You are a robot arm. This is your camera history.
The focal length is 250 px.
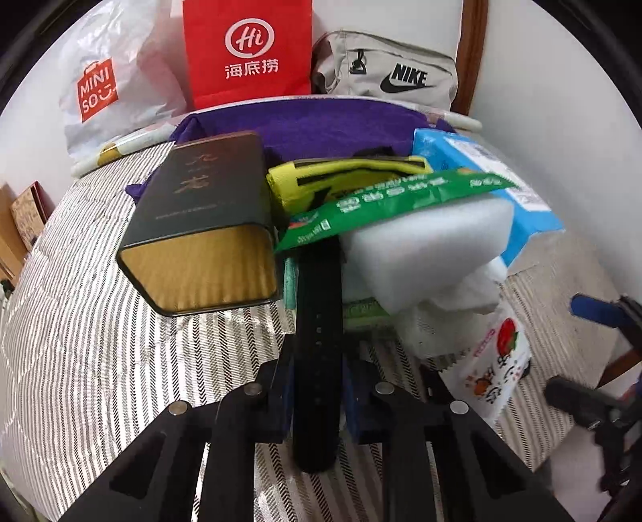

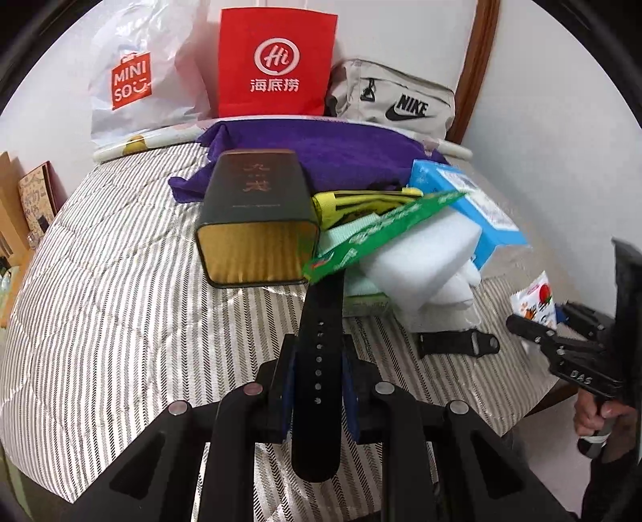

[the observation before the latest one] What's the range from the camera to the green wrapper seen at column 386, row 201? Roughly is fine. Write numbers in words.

Ten centimetres

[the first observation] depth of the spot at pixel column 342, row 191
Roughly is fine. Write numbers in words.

Twelve centimetres

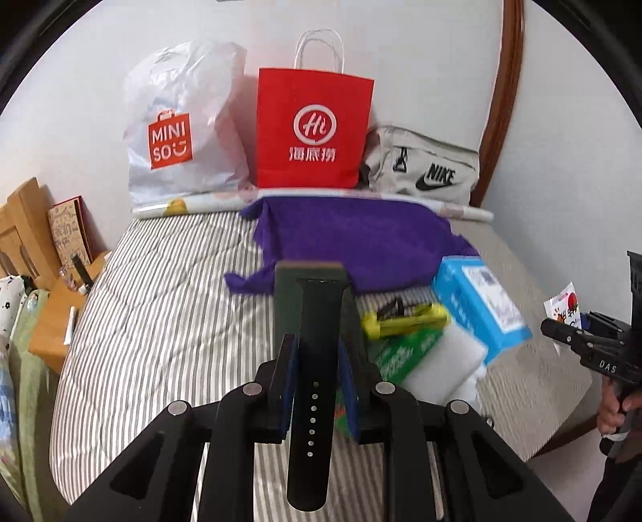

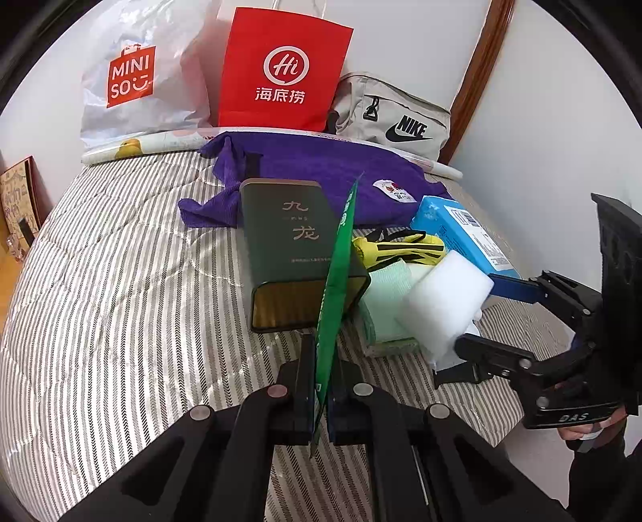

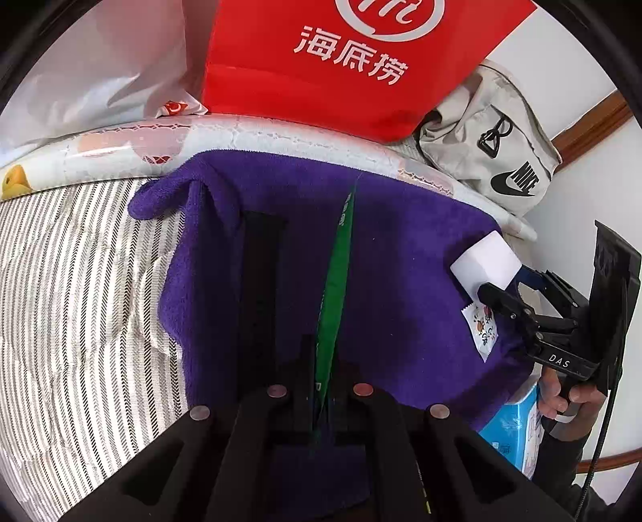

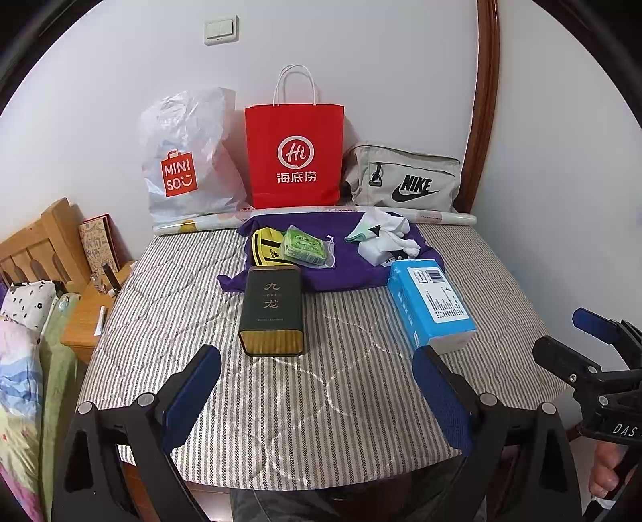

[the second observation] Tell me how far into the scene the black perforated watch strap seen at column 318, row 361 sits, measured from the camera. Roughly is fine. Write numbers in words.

Ten centimetres

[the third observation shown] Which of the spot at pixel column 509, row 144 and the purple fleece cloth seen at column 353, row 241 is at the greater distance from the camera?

The spot at pixel column 509, row 144

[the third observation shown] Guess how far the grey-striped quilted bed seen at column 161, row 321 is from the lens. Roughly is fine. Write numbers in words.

Twenty-six centimetres

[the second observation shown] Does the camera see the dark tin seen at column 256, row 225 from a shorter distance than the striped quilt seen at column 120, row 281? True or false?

True

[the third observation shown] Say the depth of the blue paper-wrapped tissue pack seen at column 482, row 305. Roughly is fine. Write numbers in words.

Twenty-six centimetres

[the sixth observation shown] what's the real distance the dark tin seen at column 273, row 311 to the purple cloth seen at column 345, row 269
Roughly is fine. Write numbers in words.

Sixteen centimetres

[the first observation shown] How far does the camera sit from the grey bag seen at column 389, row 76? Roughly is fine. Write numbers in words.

Thirty-five centimetres

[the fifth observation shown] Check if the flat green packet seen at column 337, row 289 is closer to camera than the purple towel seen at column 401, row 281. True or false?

True

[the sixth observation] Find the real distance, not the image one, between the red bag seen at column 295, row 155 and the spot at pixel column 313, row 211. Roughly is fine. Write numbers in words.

Fifteen centimetres

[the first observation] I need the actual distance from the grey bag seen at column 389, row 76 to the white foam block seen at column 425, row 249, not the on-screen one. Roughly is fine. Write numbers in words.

Forty-seven centimetres

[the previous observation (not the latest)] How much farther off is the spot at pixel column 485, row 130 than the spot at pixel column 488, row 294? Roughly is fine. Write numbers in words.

Four centimetres

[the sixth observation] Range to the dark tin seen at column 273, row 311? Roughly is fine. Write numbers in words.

Thirty centimetres

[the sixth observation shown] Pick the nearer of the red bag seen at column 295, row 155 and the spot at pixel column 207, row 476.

The spot at pixel column 207, row 476

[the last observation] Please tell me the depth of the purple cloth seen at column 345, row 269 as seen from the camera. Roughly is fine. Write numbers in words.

Forty-one centimetres

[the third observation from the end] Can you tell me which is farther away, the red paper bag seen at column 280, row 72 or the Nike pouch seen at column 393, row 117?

The Nike pouch

